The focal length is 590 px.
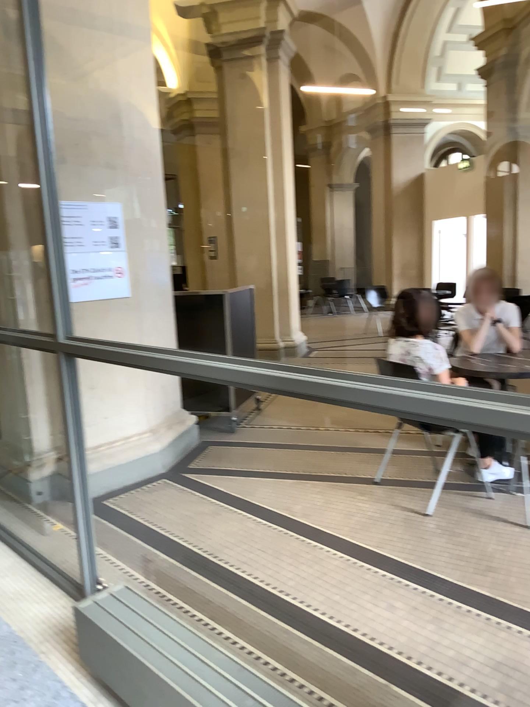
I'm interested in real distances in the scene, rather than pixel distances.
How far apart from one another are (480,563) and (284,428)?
7.68 ft

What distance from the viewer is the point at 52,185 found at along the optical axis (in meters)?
2.22

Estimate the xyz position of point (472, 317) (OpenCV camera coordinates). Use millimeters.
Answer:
(1420, -233, 4043)

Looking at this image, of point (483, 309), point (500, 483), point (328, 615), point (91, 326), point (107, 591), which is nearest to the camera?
point (107, 591)

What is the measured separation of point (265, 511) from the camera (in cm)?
336

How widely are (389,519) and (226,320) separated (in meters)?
2.28

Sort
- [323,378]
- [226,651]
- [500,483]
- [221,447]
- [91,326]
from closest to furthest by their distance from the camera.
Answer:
[323,378] → [226,651] → [500,483] → [91,326] → [221,447]

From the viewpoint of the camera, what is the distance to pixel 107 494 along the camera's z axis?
374cm

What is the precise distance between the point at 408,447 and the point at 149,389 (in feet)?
6.34

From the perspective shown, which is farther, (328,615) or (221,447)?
(221,447)

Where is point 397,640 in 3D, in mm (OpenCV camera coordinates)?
(494, 1087, 2203)

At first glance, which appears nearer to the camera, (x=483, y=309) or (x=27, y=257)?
(x=27, y=257)

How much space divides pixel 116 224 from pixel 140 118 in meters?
0.83

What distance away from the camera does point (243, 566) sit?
279 cm

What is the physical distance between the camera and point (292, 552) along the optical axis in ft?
9.49

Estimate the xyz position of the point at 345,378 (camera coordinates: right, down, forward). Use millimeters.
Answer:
(179, 61, 1329)

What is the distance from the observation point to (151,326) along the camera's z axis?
4164 mm

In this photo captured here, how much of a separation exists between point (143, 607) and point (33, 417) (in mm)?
2106

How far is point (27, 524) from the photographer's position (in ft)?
10.8

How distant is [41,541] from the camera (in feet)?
10.1

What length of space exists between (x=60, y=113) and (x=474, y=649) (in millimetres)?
3422

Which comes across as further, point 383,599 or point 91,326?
point 91,326

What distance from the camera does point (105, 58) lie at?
368 centimetres
